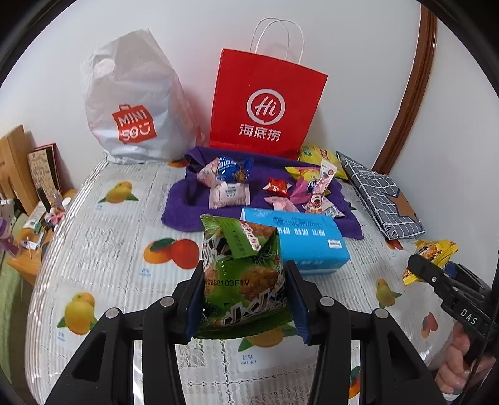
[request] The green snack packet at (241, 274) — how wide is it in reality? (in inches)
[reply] 1.6
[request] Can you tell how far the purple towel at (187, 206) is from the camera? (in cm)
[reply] 28.0
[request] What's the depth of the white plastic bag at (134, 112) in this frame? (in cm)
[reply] 29.4
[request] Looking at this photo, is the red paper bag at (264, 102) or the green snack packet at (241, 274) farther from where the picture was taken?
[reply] red paper bag
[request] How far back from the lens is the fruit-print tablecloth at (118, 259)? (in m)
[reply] 0.229
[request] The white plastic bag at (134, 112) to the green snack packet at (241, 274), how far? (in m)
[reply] 0.384
